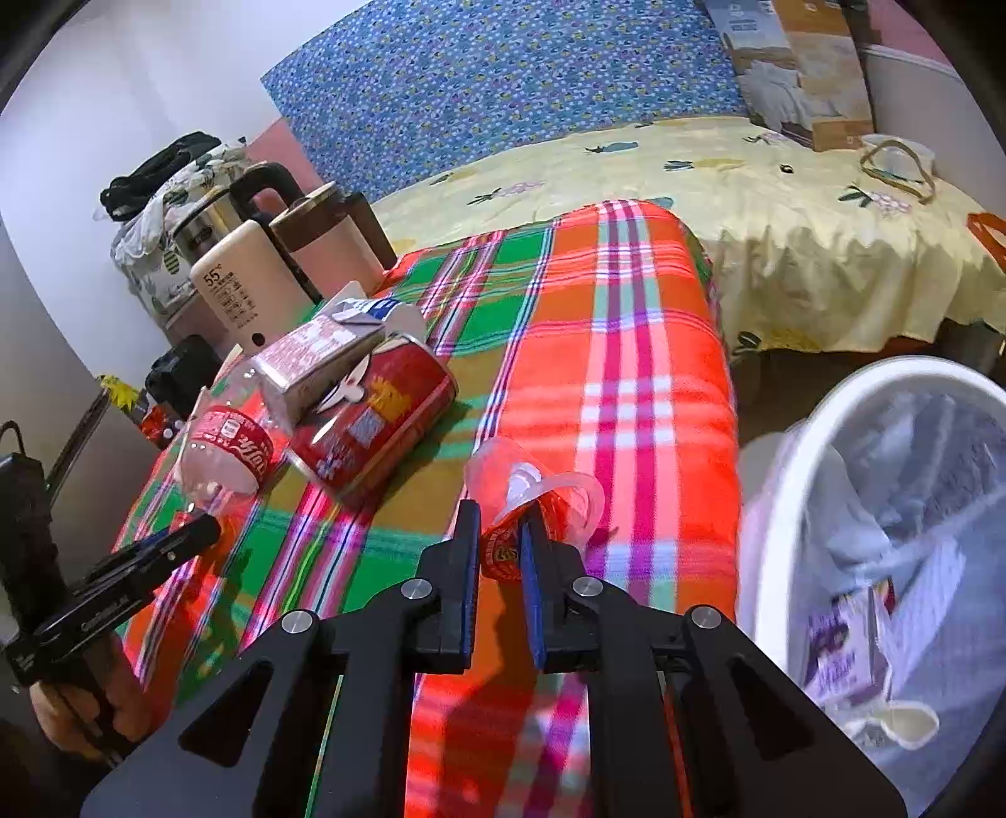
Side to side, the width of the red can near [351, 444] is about 5 cm.
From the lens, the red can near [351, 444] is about 17 cm away.
